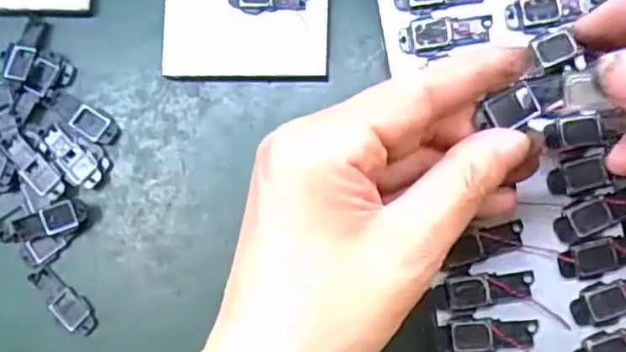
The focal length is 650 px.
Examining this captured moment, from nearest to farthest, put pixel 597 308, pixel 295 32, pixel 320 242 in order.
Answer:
1. pixel 320 242
2. pixel 597 308
3. pixel 295 32

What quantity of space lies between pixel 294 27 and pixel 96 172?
12.0 centimetres

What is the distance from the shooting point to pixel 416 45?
11.08 inches

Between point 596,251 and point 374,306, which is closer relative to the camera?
point 374,306

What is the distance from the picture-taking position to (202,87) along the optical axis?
0.325m

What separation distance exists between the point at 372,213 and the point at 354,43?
0.460 ft

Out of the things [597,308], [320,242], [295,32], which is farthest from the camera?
[295,32]

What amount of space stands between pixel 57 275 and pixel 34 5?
13.8 centimetres

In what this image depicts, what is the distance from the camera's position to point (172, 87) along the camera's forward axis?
327mm

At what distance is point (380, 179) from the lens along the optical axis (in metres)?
0.228

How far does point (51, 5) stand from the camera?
33.5cm

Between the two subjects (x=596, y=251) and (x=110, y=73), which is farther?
(x=110, y=73)

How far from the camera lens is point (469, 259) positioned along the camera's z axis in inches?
10.59

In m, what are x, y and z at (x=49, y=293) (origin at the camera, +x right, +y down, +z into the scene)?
(-0.129, 0.057, 0.321)

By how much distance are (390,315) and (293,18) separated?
17.1 cm

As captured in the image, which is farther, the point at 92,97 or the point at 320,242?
the point at 92,97

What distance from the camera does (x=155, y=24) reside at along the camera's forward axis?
32.9 centimetres

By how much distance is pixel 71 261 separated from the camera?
323mm

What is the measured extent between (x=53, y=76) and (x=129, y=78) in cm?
3.8

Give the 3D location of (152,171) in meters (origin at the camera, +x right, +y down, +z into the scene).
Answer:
(-0.079, -0.002, 0.324)

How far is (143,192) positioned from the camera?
12.72 inches

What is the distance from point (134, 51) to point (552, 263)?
0.732 ft

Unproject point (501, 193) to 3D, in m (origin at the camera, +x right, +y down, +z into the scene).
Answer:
(0.069, 0.006, 0.237)
